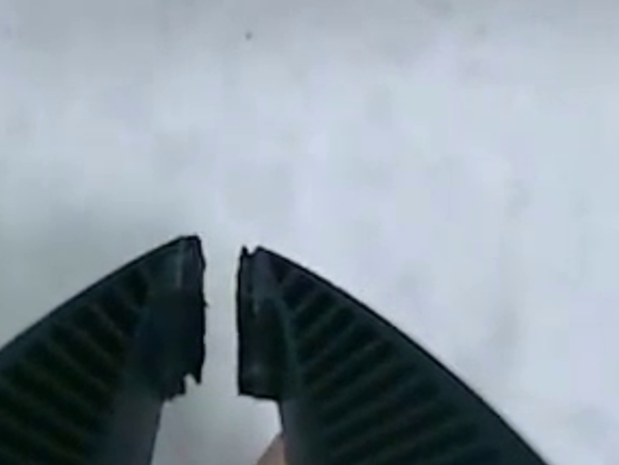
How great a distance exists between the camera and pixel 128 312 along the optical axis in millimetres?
121

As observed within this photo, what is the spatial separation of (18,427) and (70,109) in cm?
9.8

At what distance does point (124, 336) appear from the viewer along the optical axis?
117mm

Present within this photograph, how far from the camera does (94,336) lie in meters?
0.117

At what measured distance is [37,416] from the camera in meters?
0.101

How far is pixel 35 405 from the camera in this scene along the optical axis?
10.3 centimetres

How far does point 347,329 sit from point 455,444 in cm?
2.3

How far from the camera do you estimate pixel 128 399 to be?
111mm

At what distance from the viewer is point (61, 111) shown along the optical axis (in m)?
0.186

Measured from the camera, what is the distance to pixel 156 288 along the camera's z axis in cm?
12.6

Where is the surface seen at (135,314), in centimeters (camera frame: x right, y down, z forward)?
(-2.1, 1.0, 12.1)

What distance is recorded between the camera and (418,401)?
4.16 inches

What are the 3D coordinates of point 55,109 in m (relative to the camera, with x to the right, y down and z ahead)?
(-0.049, -0.024, 0.186)

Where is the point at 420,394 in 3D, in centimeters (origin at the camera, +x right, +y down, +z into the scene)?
(1.2, 1.7, 10.7)
